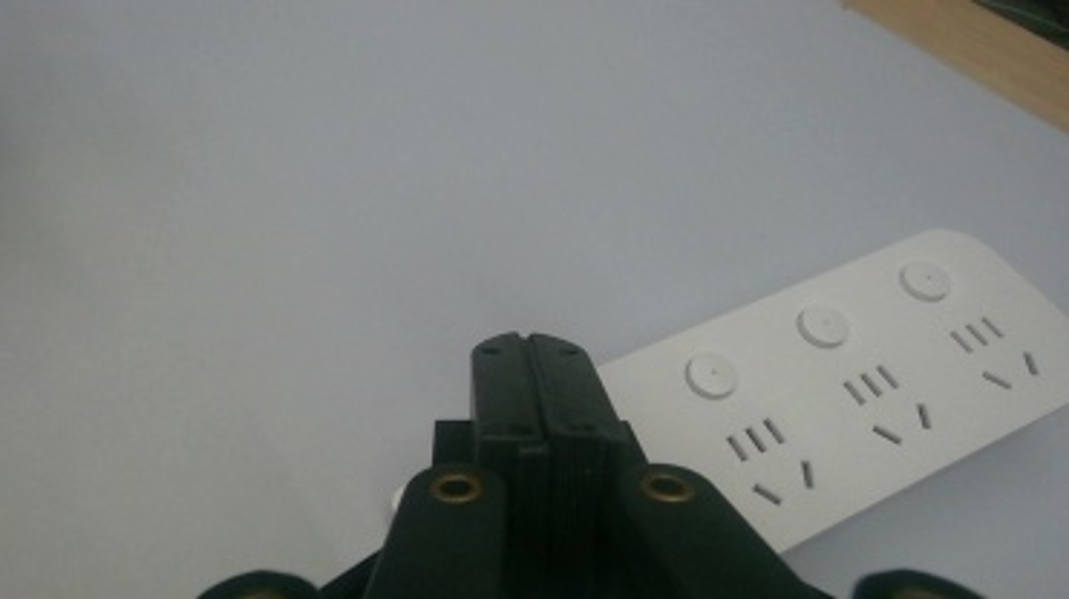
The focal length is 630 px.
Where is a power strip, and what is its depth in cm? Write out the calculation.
Location: (819, 395)
Opposite edges: (807, 283), (893, 491)
Size in the image = √((893 − 807)² + (491 − 283)²) = 225 px
Physical size ≈ 6.7 cm
Depth = focal length × physical size / size in the image = 630 × 6.7 / 225 = 18.8 cm
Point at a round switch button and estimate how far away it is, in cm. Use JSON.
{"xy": [819, 321], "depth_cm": 19.2}
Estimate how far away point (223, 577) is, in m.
0.19
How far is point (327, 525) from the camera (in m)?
0.19
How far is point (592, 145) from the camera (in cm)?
27.7
